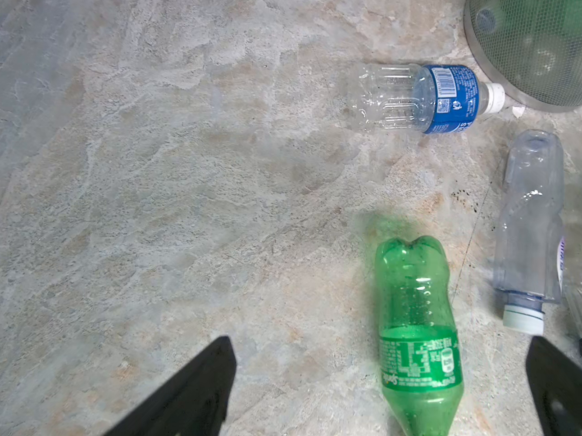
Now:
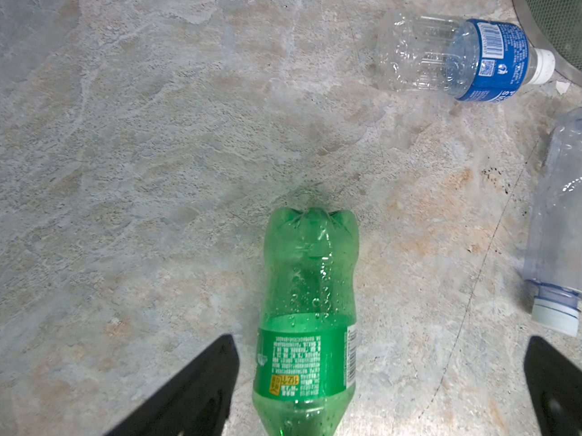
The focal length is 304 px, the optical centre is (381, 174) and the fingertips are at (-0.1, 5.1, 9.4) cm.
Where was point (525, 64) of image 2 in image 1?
[477, 99]
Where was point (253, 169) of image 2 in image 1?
[244, 213]
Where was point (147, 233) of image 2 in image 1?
[150, 280]
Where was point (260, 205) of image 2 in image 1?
[251, 245]
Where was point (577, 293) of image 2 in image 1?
[539, 297]
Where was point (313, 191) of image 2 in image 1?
[299, 227]
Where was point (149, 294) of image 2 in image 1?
[155, 336]
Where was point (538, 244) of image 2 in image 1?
[505, 255]
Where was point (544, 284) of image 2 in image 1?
[510, 291]
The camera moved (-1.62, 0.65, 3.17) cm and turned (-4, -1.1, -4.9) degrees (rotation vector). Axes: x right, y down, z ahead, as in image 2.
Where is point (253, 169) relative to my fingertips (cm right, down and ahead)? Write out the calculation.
Match in image 1: (244, 213)
Lens distortion: small, but non-square pixels can throw off triangulation
Estimated depth ≈ 23.9 cm
Right of the camera = (x − centre x) × depth / focal length = (253 − 381) × 23.9 / 304 = -10.1 cm
Down from the camera = (y − centre y) × depth / focal length = (169 − 174) × 23.9 / 304 = -0.4 cm
From the fingertips = (right, down, depth) − fingertips = (-10.1, -0.4, 23.9) − (-0.1, 5.1, 9.4) = (-10.0, -5.5, 14.5) cm
Is that point where the fingertips would close? no
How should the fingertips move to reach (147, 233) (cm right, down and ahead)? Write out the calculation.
Match in image 1: (150, 280)
Lens distortion: small
Corrected for the turn = (150, 280) rotated by (4, 1.1, 4.9) degrees = (156, 236)
Disparity in x = 156 − 147 = 9 px, too small to triangulate
Estimated depth ≈ 21.3 cm
Right of the camera ≈ -16.4 cm
Down from the camera ≈ 3.9 cm
From the fingertips = (right, down, depth) − fingertips = (-16.4, 3.9, 21.3) − (-0.1, 5.1, 9.4) = (-16.3, -1.2, 11.9) cm
Is that point where the fingertips would close? no
